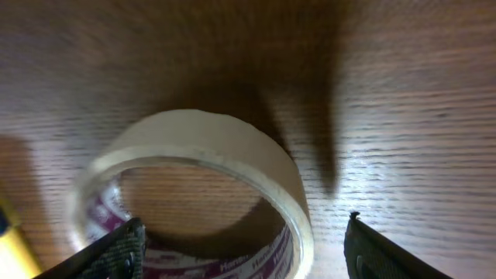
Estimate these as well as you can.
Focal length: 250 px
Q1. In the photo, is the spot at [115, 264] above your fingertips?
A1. No.

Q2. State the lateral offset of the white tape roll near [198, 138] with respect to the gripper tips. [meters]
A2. Approximately 0.013 meters left.

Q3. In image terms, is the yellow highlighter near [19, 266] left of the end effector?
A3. Yes

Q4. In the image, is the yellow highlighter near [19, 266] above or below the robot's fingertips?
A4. In the image, the yellow highlighter near [19, 266] is below the robot's fingertips.

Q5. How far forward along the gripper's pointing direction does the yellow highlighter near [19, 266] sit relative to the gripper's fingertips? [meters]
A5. Roughly 0.019 meters ahead of the tips.

